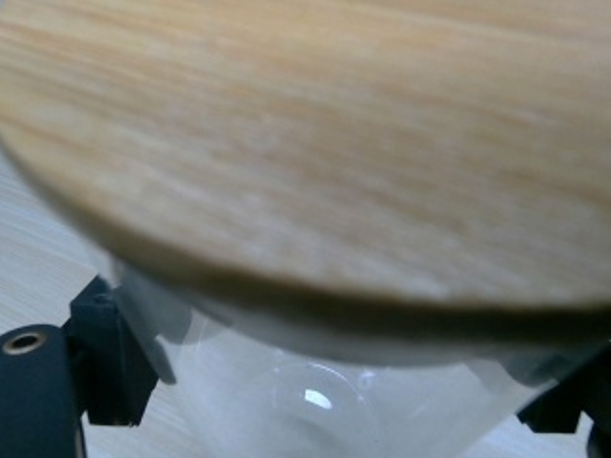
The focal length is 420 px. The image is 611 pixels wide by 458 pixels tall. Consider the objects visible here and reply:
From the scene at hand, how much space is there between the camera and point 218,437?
6.95 inches

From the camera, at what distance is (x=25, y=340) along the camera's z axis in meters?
0.064

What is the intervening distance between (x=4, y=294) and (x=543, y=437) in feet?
0.900

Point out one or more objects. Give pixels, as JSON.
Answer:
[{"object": "round wooden lid", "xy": [369, 144]}]

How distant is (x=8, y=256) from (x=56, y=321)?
6.1cm

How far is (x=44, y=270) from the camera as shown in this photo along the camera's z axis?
228 millimetres

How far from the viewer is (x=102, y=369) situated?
7.1cm

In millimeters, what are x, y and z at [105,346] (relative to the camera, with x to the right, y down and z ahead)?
(-35, 21, 70)

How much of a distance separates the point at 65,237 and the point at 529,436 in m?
0.265

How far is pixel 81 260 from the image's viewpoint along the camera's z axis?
0.234 meters

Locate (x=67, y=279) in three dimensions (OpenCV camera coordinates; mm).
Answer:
(-135, 29, 224)

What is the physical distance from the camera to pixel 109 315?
70 mm

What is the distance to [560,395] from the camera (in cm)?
7.7

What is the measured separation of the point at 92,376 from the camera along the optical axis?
71 millimetres
